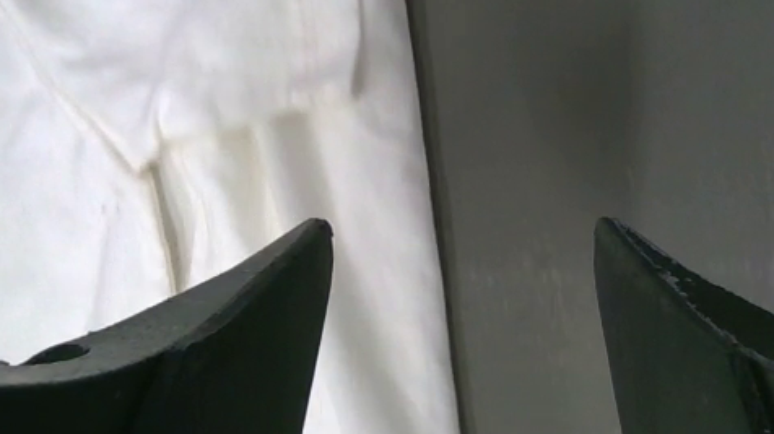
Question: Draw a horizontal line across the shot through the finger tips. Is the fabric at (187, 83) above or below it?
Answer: above

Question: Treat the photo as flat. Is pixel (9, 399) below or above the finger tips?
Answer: below

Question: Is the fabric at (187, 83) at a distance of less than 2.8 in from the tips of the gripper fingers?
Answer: no

